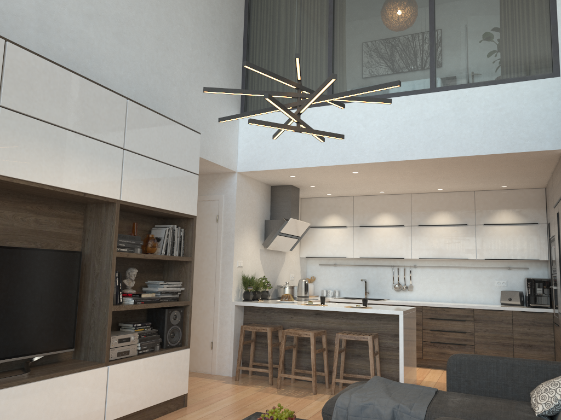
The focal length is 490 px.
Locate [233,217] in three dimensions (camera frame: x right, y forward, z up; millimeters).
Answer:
(-563, 5835, -89)

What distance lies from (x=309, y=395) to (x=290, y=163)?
8.24 feet

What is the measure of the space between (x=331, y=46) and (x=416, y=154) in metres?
1.66

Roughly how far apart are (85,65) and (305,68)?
2744mm

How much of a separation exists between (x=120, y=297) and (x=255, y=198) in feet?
9.49

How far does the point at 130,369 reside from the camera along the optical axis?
363 centimetres

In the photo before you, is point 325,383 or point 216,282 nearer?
point 325,383

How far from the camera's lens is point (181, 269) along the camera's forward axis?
4460mm

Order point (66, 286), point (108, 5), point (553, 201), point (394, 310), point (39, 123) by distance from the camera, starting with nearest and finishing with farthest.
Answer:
point (39, 123) < point (66, 286) < point (108, 5) < point (394, 310) < point (553, 201)

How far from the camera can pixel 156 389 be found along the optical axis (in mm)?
3896

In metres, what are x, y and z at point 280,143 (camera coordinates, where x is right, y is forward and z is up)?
(0.00, 5.71, 0.79)

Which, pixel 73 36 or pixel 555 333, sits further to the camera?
pixel 555 333

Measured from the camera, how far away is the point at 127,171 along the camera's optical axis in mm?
3666

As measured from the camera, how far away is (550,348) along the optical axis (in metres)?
5.88

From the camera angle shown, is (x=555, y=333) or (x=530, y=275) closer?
(x=555, y=333)

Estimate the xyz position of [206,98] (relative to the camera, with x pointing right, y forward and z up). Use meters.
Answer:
(-0.81, 5.32, 1.23)

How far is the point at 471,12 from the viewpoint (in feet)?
16.5

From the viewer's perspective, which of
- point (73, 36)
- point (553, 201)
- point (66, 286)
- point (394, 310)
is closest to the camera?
point (66, 286)

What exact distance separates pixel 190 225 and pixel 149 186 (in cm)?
72

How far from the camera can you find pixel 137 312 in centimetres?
420

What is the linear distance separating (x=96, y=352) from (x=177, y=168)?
1.63 meters

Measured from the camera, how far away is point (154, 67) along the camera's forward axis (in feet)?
14.9

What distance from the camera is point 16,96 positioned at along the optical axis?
2830mm
